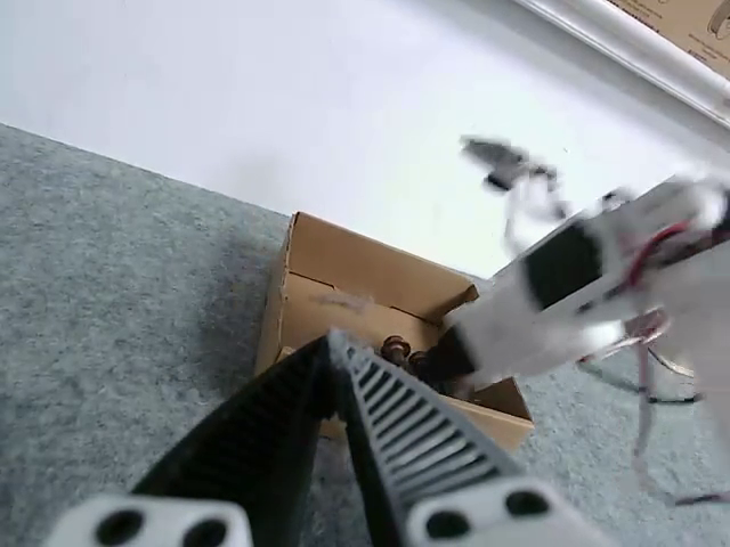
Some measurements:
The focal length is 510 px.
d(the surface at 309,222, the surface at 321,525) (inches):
8.0
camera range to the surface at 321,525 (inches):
9.3
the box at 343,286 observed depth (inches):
15.8
